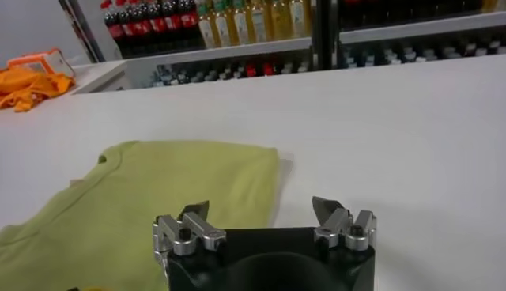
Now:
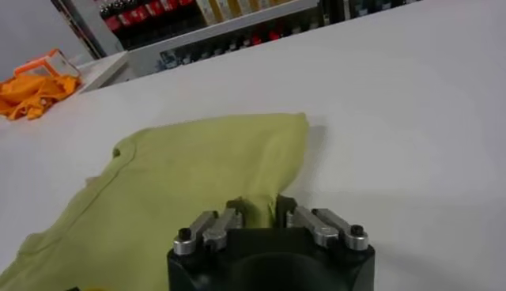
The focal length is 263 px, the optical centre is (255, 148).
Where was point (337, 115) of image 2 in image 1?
[304, 154]
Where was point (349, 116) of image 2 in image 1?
[314, 156]
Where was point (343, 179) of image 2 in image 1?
[299, 209]
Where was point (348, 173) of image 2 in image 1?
[304, 205]
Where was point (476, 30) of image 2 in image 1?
[427, 99]
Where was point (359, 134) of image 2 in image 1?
[319, 173]
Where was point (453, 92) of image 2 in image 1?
[400, 148]
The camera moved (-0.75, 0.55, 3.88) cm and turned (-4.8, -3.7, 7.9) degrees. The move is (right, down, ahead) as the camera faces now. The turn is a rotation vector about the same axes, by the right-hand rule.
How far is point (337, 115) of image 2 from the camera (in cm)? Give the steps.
In image 1: (304, 154)
Lens distortion: small
With the camera's turn undone = (304, 154) rotated by (4.8, 3.7, -7.9) degrees = (321, 124)
Parallax in x = 321 - 337 = -16 px
Pixels from centre = 321 - 255 = 66 px
Depth = (focal length * move right - pixels from centre * move ahead) / parallax = (263 * (-0.75) - 66 * 3.88) / (-16) = (-197.25 - 256.08) / (-16) = -453.33 / (-16) = 28.3 cm
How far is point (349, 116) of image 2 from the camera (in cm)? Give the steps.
In image 1: (314, 156)
Lens distortion: small
With the camera's turn undone = (314, 156) rotated by (4.8, 3.7, -7.9) degrees = (331, 124)
Parallax in x = 331 - 349 = -18 px
Pixels from centre = 331 - 255 = 76 px
Depth = (focal length * move right - pixels from centre * move ahead) / parallax = (263 * (-0.75) - 76 * 3.88) / (-18) = (-197.25 - 294.88) / (-18) = -492.13 / (-18) = 27.3 cm
